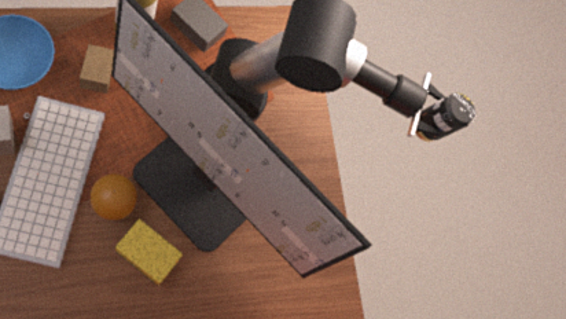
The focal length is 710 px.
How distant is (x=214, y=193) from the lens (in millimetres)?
1356

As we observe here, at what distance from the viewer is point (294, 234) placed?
115.2 centimetres

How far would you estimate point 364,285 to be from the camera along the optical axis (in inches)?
88.98

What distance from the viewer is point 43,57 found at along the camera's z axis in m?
1.336

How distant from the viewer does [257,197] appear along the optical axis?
1160mm

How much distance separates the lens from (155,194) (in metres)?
1.324

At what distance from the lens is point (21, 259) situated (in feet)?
4.023

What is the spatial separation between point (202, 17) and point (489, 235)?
142.2 centimetres

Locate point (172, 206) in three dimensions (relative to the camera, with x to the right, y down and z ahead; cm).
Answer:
(-20.7, 8.8, 132.6)

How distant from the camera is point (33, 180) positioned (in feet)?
4.147

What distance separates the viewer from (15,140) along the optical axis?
1293mm

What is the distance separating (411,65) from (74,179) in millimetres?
1554

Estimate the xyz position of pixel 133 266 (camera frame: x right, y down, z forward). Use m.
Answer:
(-0.269, 0.192, 1.283)

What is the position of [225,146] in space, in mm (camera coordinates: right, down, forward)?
(-90, -21, 1108)
